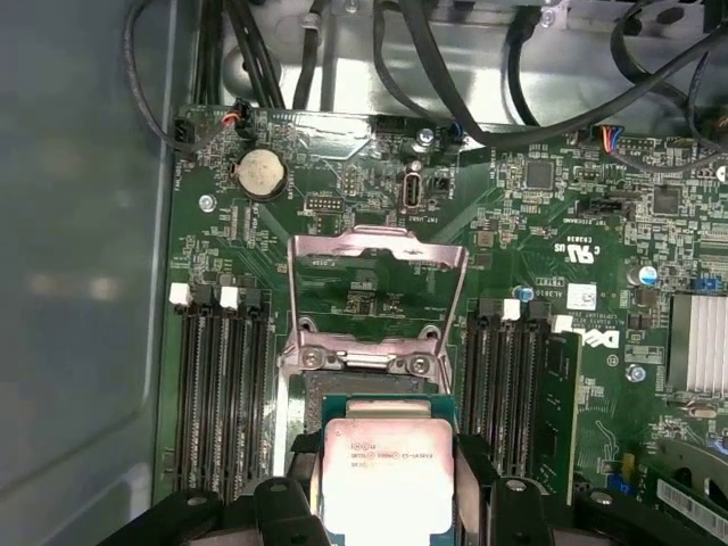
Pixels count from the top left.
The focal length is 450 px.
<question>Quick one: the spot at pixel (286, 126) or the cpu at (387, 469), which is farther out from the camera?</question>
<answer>The spot at pixel (286, 126), it's more distant.</answer>
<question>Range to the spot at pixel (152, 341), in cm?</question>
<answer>The depth is 19.3 cm.</answer>
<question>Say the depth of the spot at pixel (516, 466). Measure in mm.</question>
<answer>I'd estimate 198 mm.</answer>
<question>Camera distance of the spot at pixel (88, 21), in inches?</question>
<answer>Around 5.4 in.</answer>
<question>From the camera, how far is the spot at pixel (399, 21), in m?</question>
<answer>It's 0.214 m away.</answer>
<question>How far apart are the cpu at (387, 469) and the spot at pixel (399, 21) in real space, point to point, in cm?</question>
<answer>They're about 19.7 cm apart.</answer>
